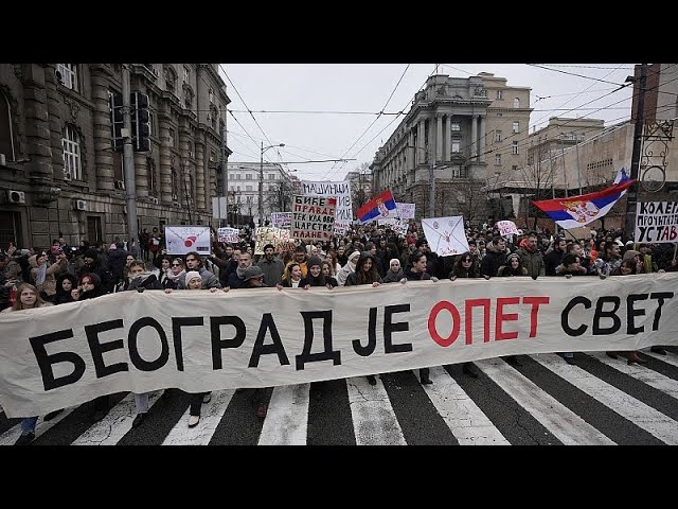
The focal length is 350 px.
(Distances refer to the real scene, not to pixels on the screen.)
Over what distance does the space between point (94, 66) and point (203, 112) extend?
20.1 meters

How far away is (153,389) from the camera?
12.5ft

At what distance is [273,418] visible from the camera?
384 centimetres

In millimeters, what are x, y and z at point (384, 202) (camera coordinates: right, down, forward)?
(1626, -1894, 12570)

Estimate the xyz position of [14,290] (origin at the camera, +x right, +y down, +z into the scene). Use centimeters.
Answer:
(-460, 50, 493)

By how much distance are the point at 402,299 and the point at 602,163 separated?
31.1m

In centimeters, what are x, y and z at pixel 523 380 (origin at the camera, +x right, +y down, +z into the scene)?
(249, 169, 469)

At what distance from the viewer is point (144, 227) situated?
74.7 feet

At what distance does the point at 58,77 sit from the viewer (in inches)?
595

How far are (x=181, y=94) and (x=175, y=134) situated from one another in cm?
450

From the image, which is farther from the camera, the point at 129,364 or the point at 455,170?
the point at 455,170

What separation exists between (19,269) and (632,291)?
14916mm

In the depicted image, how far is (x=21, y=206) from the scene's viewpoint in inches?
508

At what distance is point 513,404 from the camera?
407 centimetres

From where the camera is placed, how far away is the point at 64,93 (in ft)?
51.3

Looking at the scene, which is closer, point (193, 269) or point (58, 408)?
point (58, 408)

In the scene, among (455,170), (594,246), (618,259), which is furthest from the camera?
(455,170)

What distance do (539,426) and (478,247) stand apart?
9826mm

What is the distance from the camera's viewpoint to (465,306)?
4566mm

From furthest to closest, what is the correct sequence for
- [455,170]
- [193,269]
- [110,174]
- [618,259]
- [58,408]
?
[455,170] → [110,174] → [618,259] → [193,269] → [58,408]

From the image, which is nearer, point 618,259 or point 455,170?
point 618,259

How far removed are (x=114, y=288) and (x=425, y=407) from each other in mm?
8288

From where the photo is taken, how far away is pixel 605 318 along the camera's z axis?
488 centimetres
